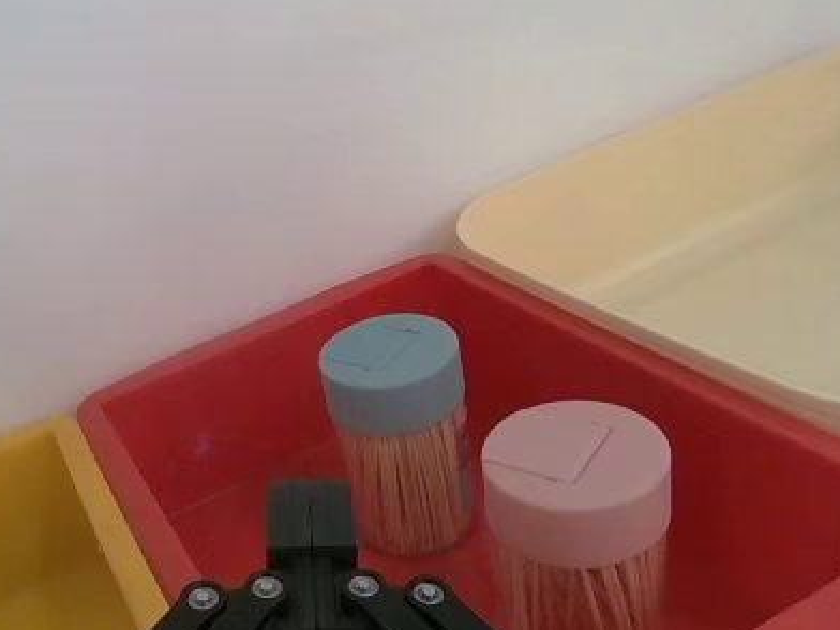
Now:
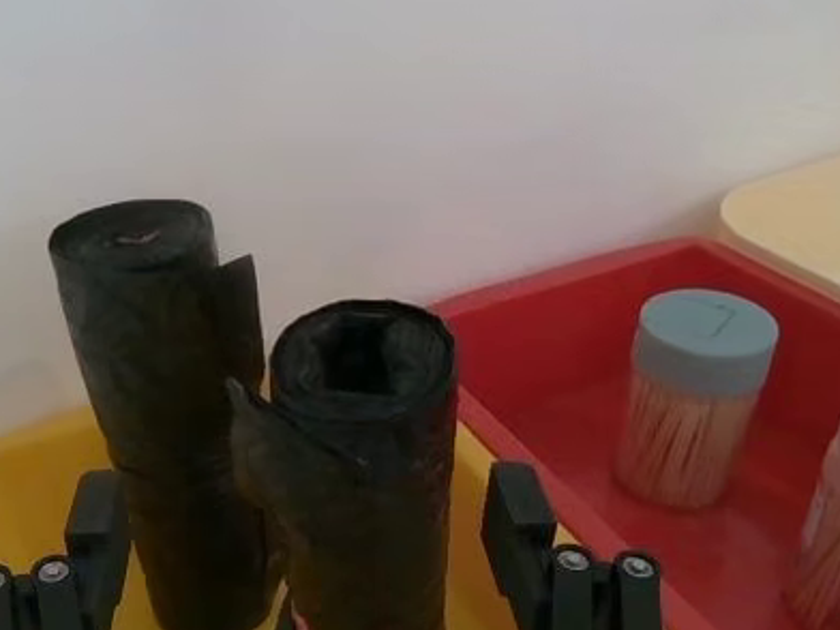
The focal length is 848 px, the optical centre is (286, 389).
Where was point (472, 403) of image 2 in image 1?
[135, 479]
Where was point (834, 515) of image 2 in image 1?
[500, 552]
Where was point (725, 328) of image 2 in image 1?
[401, 355]
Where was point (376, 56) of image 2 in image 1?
[6, 128]
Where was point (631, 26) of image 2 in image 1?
[299, 52]
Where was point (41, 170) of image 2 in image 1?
out of view
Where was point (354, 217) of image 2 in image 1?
[30, 295]
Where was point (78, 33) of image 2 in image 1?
out of view
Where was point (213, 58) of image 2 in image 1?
out of view
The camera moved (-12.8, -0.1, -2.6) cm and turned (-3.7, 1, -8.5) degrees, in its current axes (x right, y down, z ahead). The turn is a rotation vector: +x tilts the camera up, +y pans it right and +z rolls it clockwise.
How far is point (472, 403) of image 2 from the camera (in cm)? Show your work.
Same point in image 1: (135, 479)
Lens distortion: small
With the camera's turn undone = (135, 479) rotated by (3.7, -1, 8.5) degrees = (113, 400)
Disparity in x = 113 - 472 = -359 px
Pixels from centre = 113 - 286 = -173 px
Depth = (focal length * move right - pixels from centre * move ahead) / disparity = (848 * (-12.8) - (-173) * (-2.6)) / (-359) = (-10854.4 - 449.8) / (-359) = -11304.2 / (-359) = 31.5 cm
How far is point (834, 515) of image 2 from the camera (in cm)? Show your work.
Same point in image 1: (500, 552)
Lens distortion: small
With the camera's turn undone = (500, 552) rotated by (3.7, -1, 8.5) degrees = (460, 524)
Disparity in x = 460 - 834 = -374 px
Pixels from centre = 460 - 286 = 174 px
Depth = (focal length * move right - pixels from centre * move ahead) / disparity = (848 * (-12.8) - 174 * (-2.6)) / (-374) = (-10854.4 - (-452.4)) / (-374) = -10402 / (-374) = 27.8 cm
